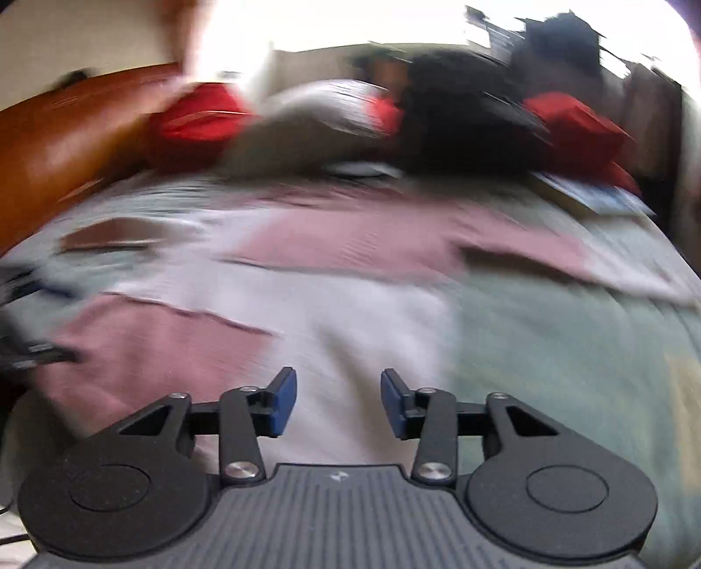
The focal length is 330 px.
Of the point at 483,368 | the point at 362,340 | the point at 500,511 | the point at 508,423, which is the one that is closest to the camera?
the point at 500,511

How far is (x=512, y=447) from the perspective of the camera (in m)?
0.06

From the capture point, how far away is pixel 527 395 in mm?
165

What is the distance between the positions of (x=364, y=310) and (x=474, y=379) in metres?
0.09

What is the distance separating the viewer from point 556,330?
0.19 meters

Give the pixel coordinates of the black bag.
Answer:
(465, 127)

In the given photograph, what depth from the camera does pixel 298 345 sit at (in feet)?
0.70

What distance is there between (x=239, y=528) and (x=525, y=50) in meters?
0.87

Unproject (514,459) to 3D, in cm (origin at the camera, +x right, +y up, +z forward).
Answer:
(3.7, -3.4, 5.7)

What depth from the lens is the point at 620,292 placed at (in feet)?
0.67

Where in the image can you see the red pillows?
(197, 118)

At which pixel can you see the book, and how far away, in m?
(600, 197), 0.324 m

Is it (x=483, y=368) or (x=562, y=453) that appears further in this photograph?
(x=483, y=368)

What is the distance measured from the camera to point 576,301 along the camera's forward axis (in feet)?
0.68

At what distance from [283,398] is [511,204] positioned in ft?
1.12

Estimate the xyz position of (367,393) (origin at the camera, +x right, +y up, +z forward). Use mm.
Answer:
(16, -53, 182)

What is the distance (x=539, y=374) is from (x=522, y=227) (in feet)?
0.57

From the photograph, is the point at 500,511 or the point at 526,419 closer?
the point at 500,511

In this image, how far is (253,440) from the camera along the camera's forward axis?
70 millimetres

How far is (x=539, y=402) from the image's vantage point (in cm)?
16.0
